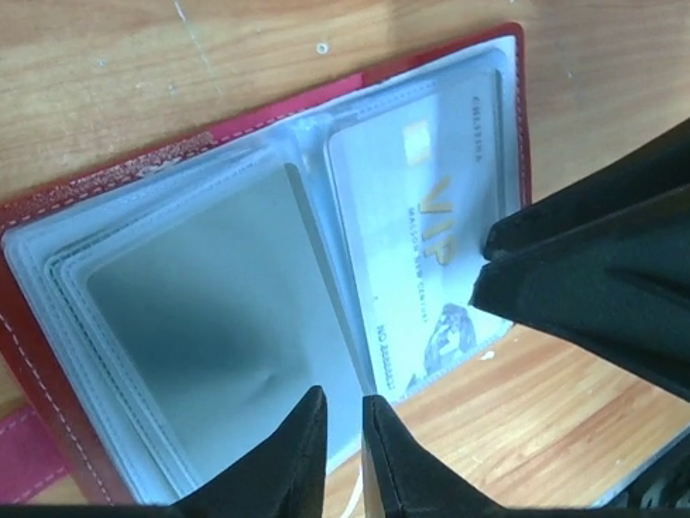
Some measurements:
Q1. If someone who confuses left with right were asked to point at the object on the left here, which would they point at, the credit card at (412, 157) or the plain grey card at (213, 298)?
A1. the credit card

Q2. Which of the plain grey card at (213, 298) or the credit card at (412, 157) could be slid left, as the camera sees it, without getting any closer to the other?
A2. the plain grey card

